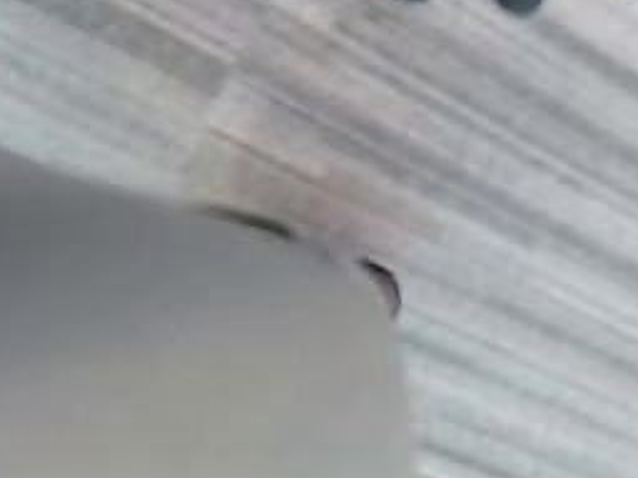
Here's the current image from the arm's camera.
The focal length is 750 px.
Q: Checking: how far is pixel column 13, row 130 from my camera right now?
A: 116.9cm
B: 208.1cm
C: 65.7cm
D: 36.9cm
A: C
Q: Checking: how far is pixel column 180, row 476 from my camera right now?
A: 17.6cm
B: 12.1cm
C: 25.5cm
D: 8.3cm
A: A
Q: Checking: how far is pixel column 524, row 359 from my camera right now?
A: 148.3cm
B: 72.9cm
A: B
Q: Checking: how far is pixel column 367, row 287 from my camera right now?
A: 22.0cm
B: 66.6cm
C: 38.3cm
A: A
